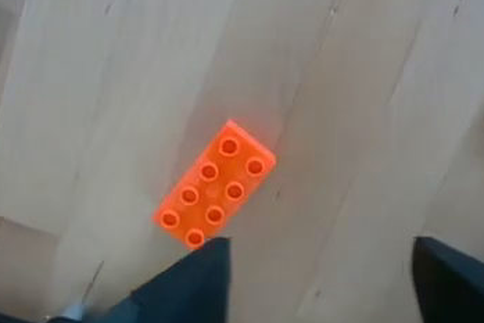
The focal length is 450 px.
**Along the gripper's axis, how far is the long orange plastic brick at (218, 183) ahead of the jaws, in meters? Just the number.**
0.118

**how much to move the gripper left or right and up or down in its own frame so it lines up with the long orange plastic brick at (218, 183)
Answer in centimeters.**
left: 3.9 and down: 2.4

